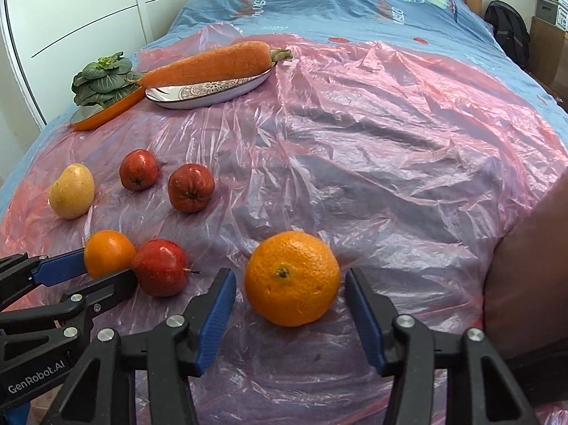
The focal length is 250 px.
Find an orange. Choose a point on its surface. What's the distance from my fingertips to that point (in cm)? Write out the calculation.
Where the fingertips would meet: pixel (292, 276), depth ≈ 12.9 cm
Orange: pixel (292, 280), depth ≈ 9.8 cm
Ahead = object depth - fingertip depth = 9.8 - 12.9 = -3.1 cm
Right of the fingertips ≈ 0.0 cm
Down from the fingertips ≈ -0.7 cm
Total distance = √(ahead² + right² + down²) = √((-3.1)² + 0.0² + (-0.7)²) = 3.2 cm
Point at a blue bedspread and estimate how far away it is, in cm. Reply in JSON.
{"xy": [328, 3], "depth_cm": 65.1}
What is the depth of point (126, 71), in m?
0.300
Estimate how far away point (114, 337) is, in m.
0.060
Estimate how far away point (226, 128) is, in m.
0.207
